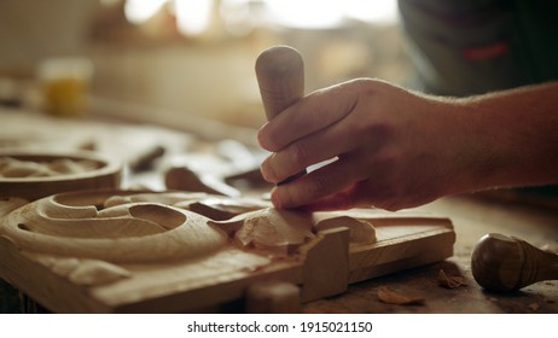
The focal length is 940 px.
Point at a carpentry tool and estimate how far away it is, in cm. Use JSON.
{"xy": [280, 82], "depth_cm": 63.0}
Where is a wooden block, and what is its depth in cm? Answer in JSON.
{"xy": [273, 297], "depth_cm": 56.3}
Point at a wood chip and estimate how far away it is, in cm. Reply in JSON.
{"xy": [397, 297], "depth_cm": 61.6}
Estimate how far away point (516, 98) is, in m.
0.698
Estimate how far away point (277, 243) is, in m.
0.615
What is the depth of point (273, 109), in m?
0.657
